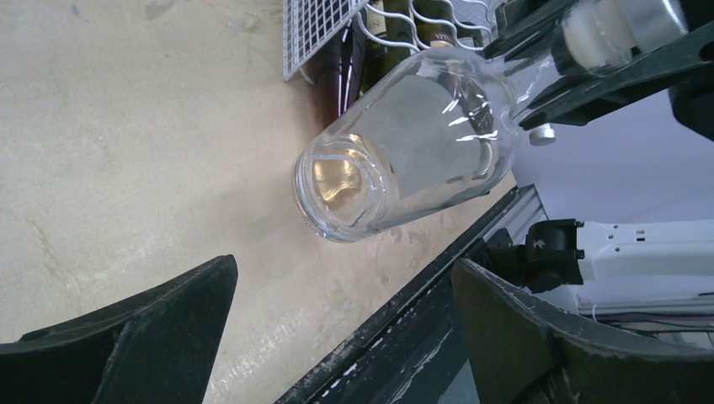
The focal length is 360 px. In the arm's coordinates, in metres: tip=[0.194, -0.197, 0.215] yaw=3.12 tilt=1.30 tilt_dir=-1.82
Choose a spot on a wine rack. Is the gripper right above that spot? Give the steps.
Wine rack: pixel (324, 29)
Going straight down, the gripper lands at: (190, 303)
Gap right in the picture ≈ 0.053 m
Gap up in the picture ≈ 0.257 m
Picture right, in the arm's axes = (cos(yaw), sin(yaw)) = (cos(3.12), sin(3.12)) = (-1.000, 0.022)
Picture up, in the arm's axes = (-sin(yaw), cos(yaw)) = (-0.022, -1.000)
Move = gap right × picture right + gap up × picture up = 0.053 × (-1.000, 0.022) + 0.257 × (-0.022, -1.000) = (-0.059, -0.256) m
Target = tip + move = (0.194, -0.197) + (-0.059, -0.256) = (0.135, -0.453) m
Distance to move = √((-0.059)² + (-0.256)²) = 0.263 m
Lined up (within 0.02 m)? 0.263 ≥ 0.02, so no
